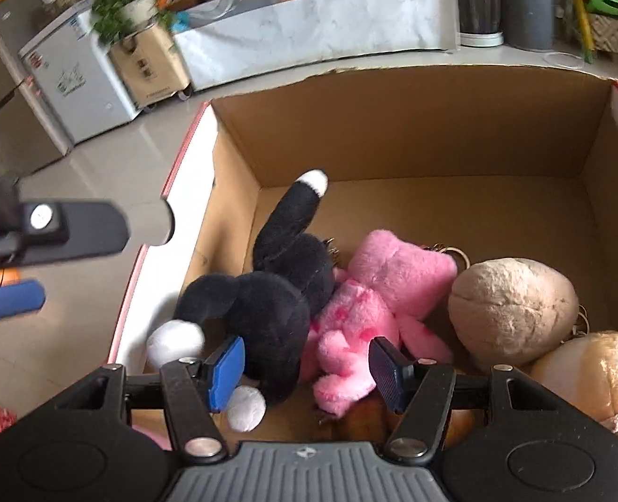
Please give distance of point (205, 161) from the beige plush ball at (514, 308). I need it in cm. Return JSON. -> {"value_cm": 22.5}
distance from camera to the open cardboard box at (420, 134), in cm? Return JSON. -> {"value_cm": 25.6}
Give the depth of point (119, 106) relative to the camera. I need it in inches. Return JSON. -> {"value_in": 57.2}
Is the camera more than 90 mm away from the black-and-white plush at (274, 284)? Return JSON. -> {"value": true}
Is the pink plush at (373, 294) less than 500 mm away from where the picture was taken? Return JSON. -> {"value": true}
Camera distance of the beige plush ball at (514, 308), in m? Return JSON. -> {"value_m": 0.156}
